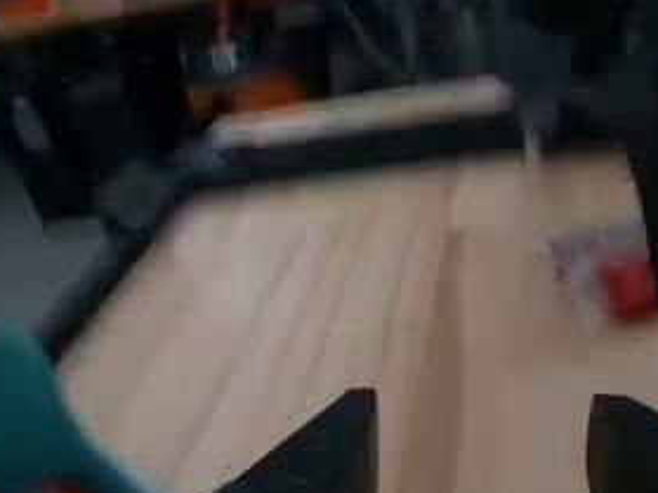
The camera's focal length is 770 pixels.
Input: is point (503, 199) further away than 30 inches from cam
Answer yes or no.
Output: No.
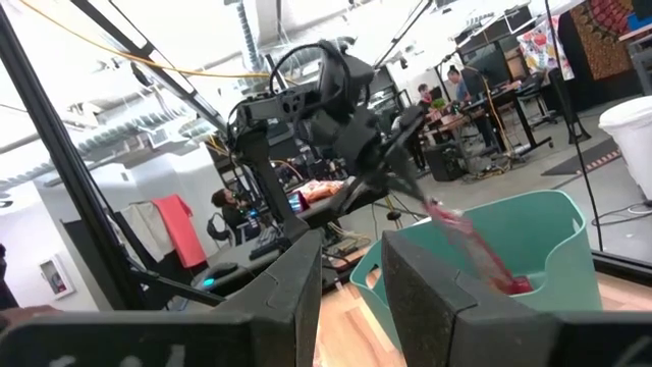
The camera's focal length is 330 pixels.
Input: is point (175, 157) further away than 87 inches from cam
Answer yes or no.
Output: Yes.
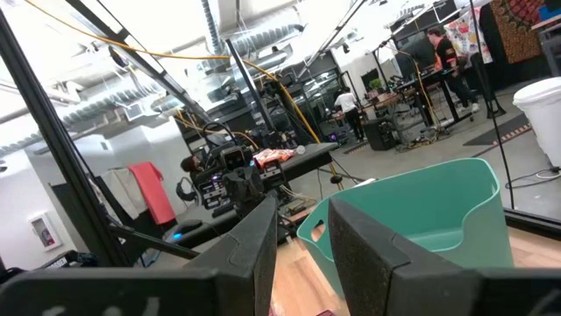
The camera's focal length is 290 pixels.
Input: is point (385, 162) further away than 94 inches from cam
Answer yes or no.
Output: Yes.
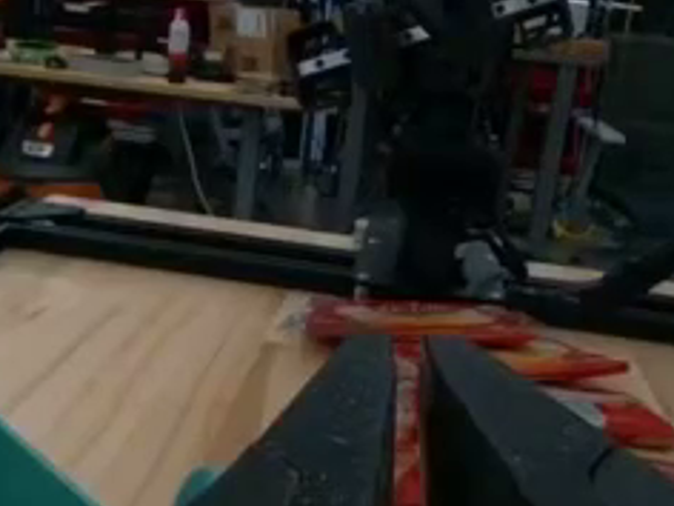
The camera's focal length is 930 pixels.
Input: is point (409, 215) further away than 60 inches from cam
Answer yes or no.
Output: No.
